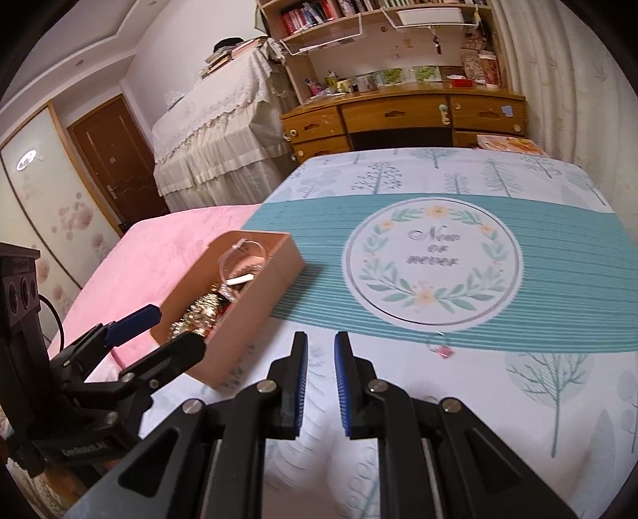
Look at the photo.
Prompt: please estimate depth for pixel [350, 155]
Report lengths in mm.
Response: 503 mm.

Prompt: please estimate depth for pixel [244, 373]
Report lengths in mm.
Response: 211 mm.

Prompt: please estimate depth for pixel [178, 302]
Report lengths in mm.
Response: 278 mm.

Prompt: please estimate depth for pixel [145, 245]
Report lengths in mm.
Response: 1001 mm.

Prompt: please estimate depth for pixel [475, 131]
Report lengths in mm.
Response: 724 mm.

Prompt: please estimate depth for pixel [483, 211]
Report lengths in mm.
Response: 252 mm.

